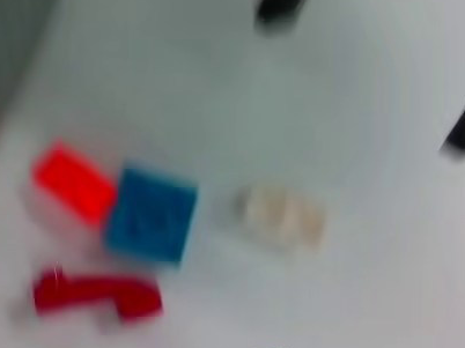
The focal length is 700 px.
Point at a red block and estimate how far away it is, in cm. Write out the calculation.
Position in the image: (73, 182)
Endpoints: (41, 156), (110, 209)
Size in pixels = sqrt((110 - 41)^2 + (209 - 156)^2) = 87 px
Physical size: about 3.4 cm
Depth = focal length * physical size / size in pixels = 700 * 3.4 / 87 = 27.4 cm
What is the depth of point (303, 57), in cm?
30.5
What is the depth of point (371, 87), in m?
0.306
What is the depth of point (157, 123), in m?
0.290
